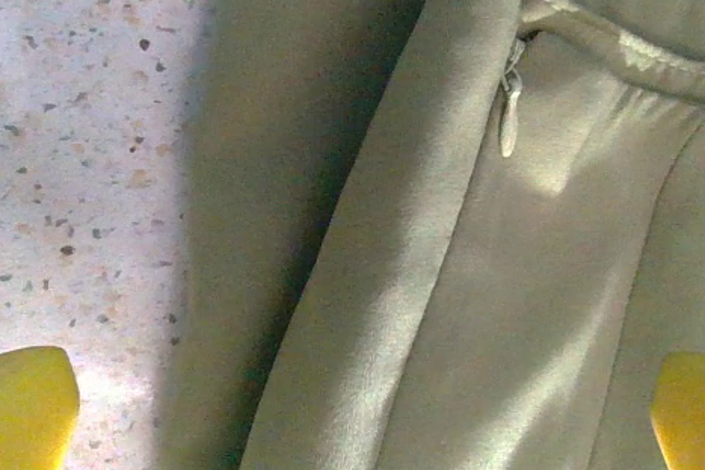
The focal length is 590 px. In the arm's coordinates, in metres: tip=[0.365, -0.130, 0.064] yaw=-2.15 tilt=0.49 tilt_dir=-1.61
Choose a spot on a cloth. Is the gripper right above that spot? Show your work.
Cloth: at (435, 319)
Spot straight below the gripper: (316, 324)
Gap right in the image ≈ 0.030 m
Gap up in the image ≈ -0.007 m
Image right, in the arm's axes = (cos(yaw), sin(yaw)) = (cos(-2.15), sin(-2.15)) = (-0.547, -0.837)
Image up, in the arm's axes = (-sin(yaw), cos(yaw)) = (0.837, -0.547)
Move = gap right · image right + gap up · image up = 0.030 · (-0.547, -0.837) + (-0.007) · (0.837, -0.547) = (-0.022, -0.021) m
Goal = tip + move = (0.365, -0.130) + (-0.022, -0.021) = (0.343, -0.151) m
Distance to move = √((-0.022)² + (-0.021)²) = 0.030 m
Lined up (within 0.02 m)? 0.030 ≥ 0.02, so no
